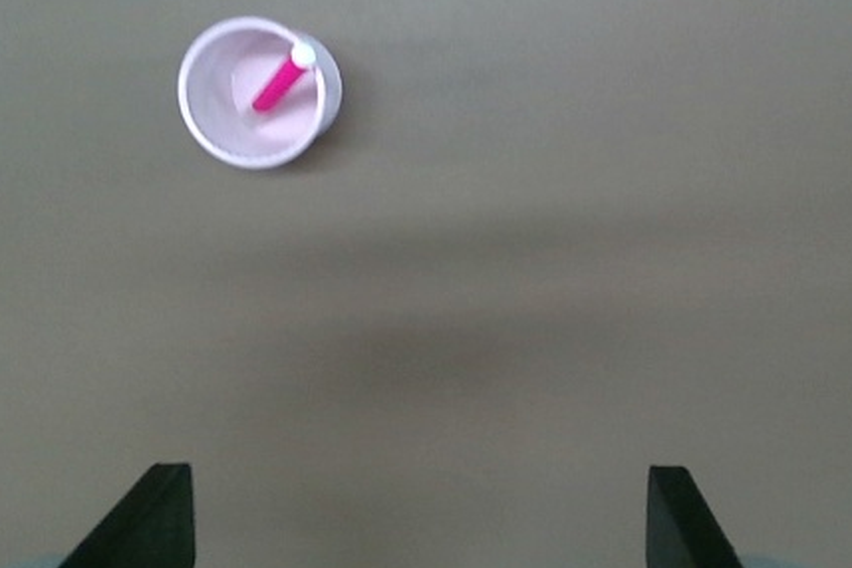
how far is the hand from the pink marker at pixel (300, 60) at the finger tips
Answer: 36.3 cm
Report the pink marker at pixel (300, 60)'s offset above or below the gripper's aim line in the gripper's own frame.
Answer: up: 11.5 cm
